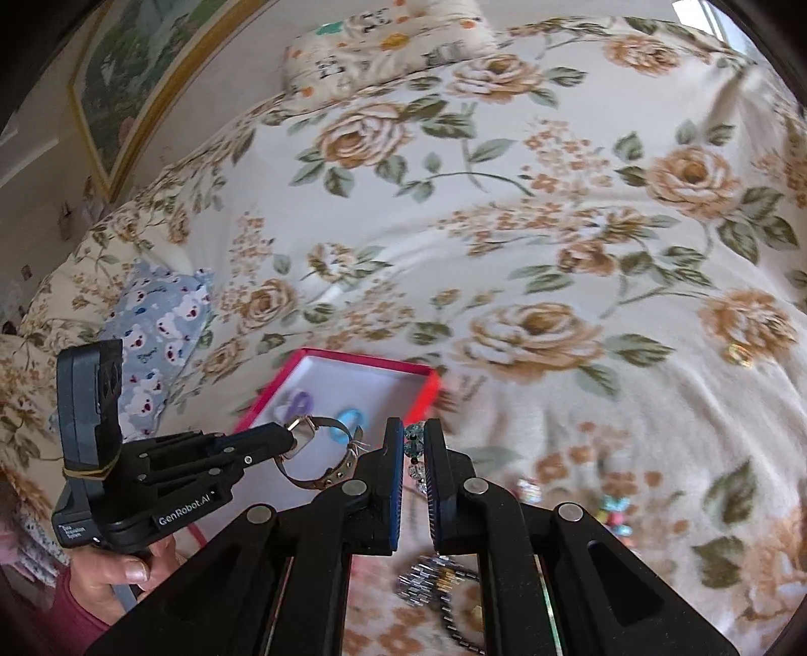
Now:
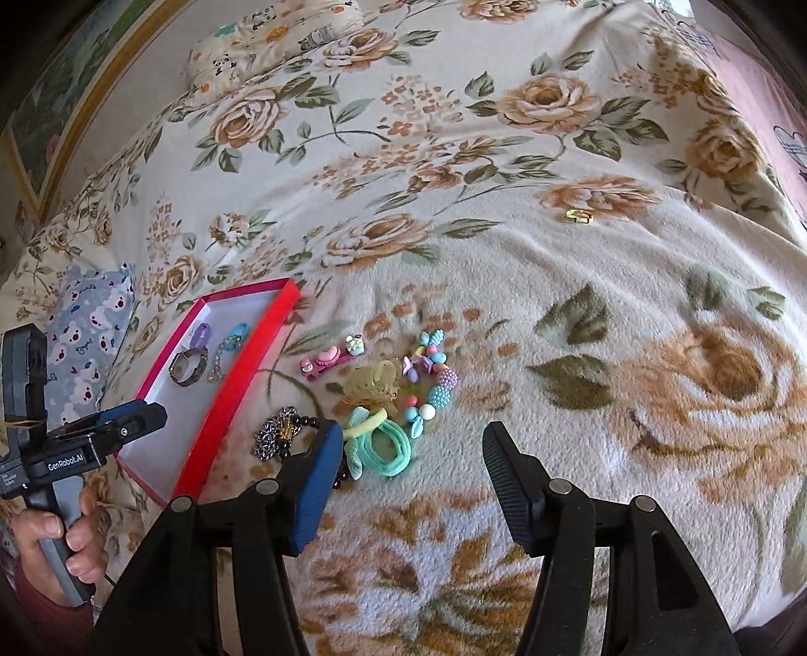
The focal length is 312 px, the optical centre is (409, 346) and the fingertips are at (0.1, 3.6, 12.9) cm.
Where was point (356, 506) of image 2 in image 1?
out of view
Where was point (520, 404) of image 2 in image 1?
[681, 583]
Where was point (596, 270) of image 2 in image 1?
[755, 439]
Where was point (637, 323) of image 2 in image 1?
[772, 502]
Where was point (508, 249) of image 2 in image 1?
[685, 395]
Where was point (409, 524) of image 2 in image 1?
out of view
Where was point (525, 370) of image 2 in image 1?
[690, 550]
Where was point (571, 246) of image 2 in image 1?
[737, 402]
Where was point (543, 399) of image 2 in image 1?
[698, 579]
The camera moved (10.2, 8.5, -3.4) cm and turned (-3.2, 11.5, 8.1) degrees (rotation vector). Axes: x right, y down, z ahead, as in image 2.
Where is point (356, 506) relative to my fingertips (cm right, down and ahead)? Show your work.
In image 1: out of view, so can't triangulate
Depth by eye ≈ 15.4 cm
Right of the camera ≈ -2.9 cm
Down from the camera ≈ 8.8 cm
From the fingertips = (right, down, depth) - fingertips = (-2.9, 8.8, 15.4) - (0.1, 3.6, 12.9) = (-3.0, 5.2, 2.5) cm
Would closing now pinch that exact spot? no
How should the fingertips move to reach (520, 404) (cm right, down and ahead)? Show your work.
In image 1: (681, 583)
Lens distortion: too large to triangulate
Depth by eye ≈ 16.4 cm
Right of the camera ≈ 6.2 cm
Down from the camera ≈ 3.2 cm
From the fingertips = (right, down, depth) - fingertips = (6.2, 3.2, 16.4) - (0.1, 3.6, 12.9) = (6.1, -0.4, 3.5) cm
Would closing now pinch that exact spot? no
